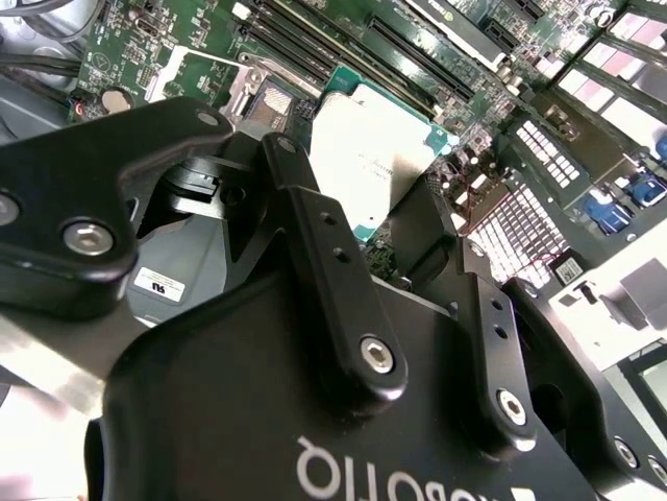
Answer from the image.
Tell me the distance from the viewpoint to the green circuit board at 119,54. By my estimate, the green circuit board at 119,54 is 11.3 in from the camera.
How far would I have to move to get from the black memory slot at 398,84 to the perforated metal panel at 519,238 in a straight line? The black memory slot at 398,84 and the perforated metal panel at 519,238 are 5.4 in apart.
